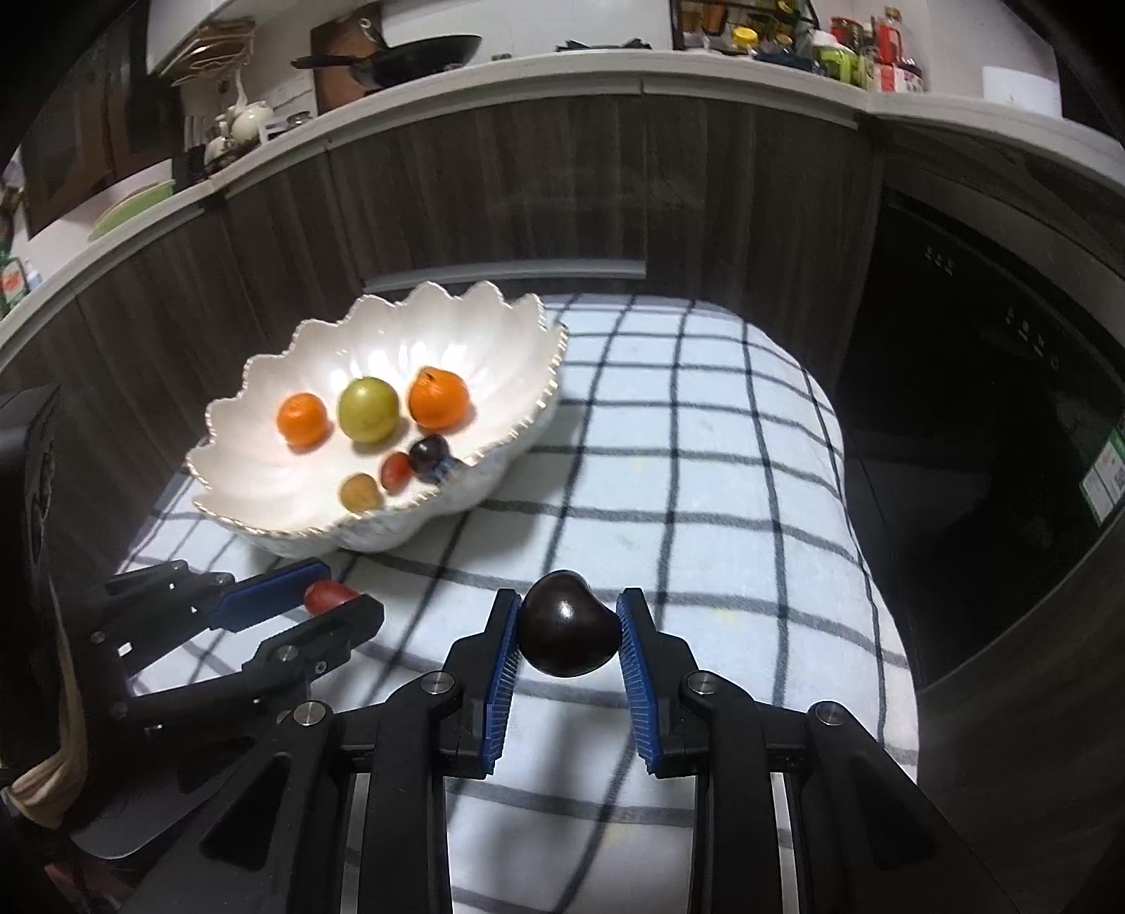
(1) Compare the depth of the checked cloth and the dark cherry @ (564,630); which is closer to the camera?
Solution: dark cherry
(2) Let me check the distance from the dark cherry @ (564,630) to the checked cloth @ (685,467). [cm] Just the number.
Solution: 18.2
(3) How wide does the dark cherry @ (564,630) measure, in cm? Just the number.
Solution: 2.7
